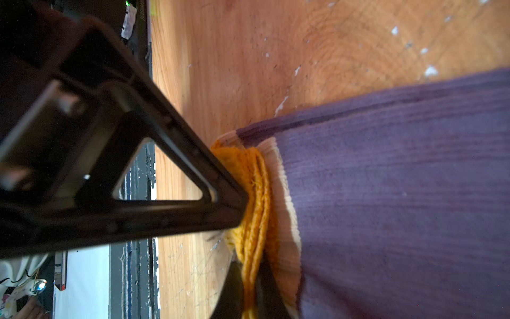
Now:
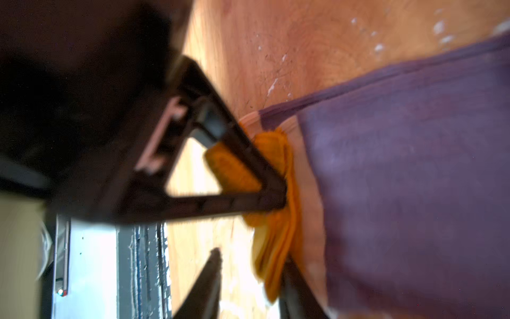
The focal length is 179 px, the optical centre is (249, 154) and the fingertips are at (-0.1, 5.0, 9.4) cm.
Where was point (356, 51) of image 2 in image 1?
[396, 73]
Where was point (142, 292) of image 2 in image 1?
[133, 308]
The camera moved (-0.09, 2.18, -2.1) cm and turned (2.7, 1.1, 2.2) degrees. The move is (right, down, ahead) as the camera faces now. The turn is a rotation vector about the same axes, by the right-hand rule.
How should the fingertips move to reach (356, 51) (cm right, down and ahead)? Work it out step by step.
Same point in image 1: (396, 73)
Lens distortion: small
Corrected for the turn = (396, 73) rotated by (-2.7, -1.1, -2.2) degrees = (385, 79)
Parallax in x = 385 - 356 = 29 px
Pixels from centre = 385 - 249 = 136 px
Depth = (focal length × move right - pixels from centre × move ahead) / parallax = (179 × (-0.09) - 136 × (-2.1)) / 29 = (-16.11 - (-285.6)) / 29 = 269.49 / 29 = 9.3 cm
Right of the camera ≈ 5.6 cm
Down from the camera ≈ -5.0 cm
From the fingertips = (right, down, depth) - fingertips = (5.6, -5.0, 9.3) - (-0.1, 5.0, 9.4) = (5.7, -10.0, -0.1) cm
Is that point where the fingertips would close? no
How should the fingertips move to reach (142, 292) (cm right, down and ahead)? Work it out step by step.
Same point in image 1: (133, 308)
Lens distortion: small
Corrected for the turn = (133, 308) rotated by (-2.7, -1.1, -2.2) degrees = (129, 330)
Parallax in y = 330 - 292 = 38 px
Pixels from centre = 330 - 154 = 176 px
Depth = (focal length × move down - pixels from centre × move ahead) / parallax = (179 × 2.18 - 176 × (-2.1)) / 38 = (390.22 - (-369.6)) / 38 = 759.82 / 38 = 20.0 cm
Right of the camera ≈ -11.9 cm
Down from the camera ≈ 14.5 cm
From the fingertips = (right, down, depth) - fingertips = (-11.9, 14.5, 20.0) - (-0.1, 5.0, 9.4) = (-11.8, 9.5, 10.6) cm
Is that point where the fingertips would close? no
